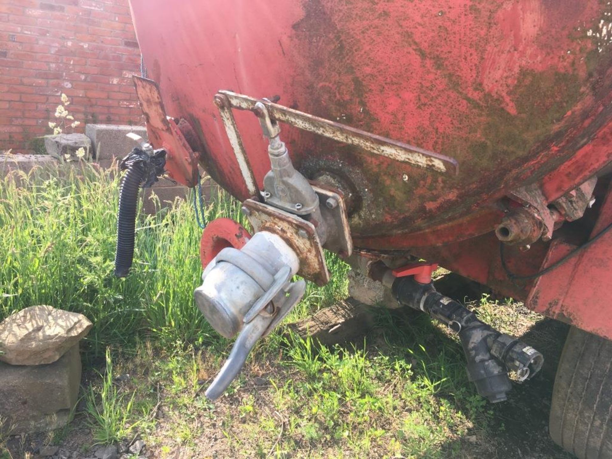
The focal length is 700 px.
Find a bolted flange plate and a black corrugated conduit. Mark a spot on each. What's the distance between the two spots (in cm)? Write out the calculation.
Bolted flange plate: pixel (292, 237), depth ~ 156.9 cm
Black corrugated conduit: pixel (129, 201), depth ~ 190.1 cm
Gap across the image ~ 46.3 cm
Depth gap = 190.1 - 156.9 = 33.2 cm
Distance = sqrt(gap across the image**2 + depth gap**2) = sqrt(46.3**2 + 33.2**2) = 57.0 cm
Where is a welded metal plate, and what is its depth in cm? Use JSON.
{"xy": [166, 134], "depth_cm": 200.5}
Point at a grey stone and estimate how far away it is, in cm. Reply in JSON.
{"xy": [112, 140], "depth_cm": 429.8}
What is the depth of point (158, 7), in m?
1.89
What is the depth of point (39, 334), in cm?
237.4
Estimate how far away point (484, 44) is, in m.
1.44
